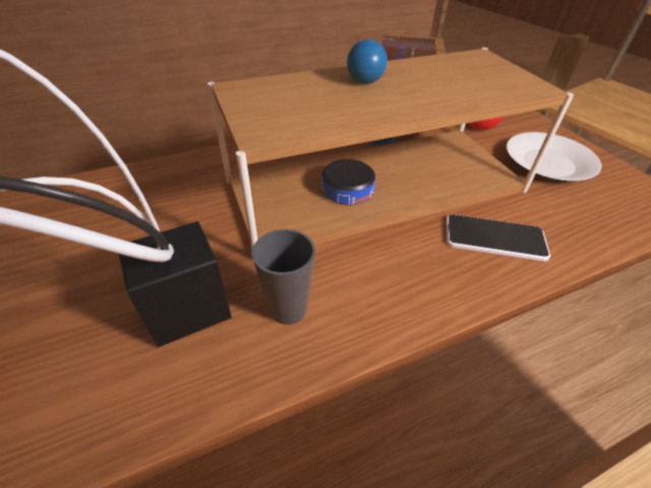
quick check: the cup at (285, 286) or the phone at (496, 237) closer to cam?
a) the cup
b) the phone
a) the cup
Estimate how far from the lens the surface at (179, 136) is.
a) 3.46 meters
b) 1.90 meters
c) 1.04 meters
c) 1.04 meters
Give the 3D distance separating the can at (348, 181) and the phone at (496, 237).
a) 0.48 meters
b) 0.97 meters
c) 0.24 meters
c) 0.24 meters
Tell me how far into the scene the plate at (556, 158) sits, measured from the camera.
a) 0.74 meters
b) 0.41 meters
a) 0.74 meters
